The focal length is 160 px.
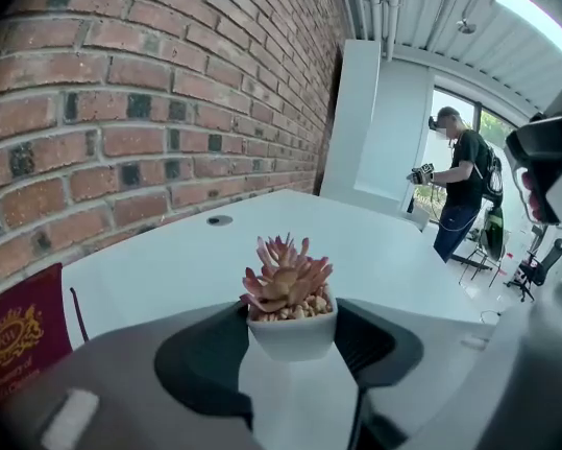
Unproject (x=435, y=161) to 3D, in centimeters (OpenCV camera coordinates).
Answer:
(244.4, -103.9, 174.8)

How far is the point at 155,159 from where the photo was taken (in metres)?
0.242

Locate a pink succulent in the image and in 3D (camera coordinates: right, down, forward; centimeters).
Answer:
(289, 312), at (0.4, 4.7, 7.7)

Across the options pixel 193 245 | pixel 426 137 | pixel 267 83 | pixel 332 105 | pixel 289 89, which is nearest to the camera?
pixel 193 245

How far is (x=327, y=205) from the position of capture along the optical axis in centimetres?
58.8

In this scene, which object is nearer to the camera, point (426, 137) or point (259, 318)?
point (259, 318)

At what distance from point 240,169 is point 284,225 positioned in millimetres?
231

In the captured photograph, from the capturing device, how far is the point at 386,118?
166.5cm

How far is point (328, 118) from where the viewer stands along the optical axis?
1046 mm

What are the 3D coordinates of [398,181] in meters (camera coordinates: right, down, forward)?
(1.688, -0.642, 1.874)

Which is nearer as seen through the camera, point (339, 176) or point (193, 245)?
point (193, 245)

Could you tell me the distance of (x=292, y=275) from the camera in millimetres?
82

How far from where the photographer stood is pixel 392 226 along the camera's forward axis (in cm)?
46.2

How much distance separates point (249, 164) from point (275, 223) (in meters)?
0.244

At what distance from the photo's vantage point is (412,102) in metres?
1.410

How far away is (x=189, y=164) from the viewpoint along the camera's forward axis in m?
0.309

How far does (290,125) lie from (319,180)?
759 millimetres

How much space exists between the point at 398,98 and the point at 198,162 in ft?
8.751
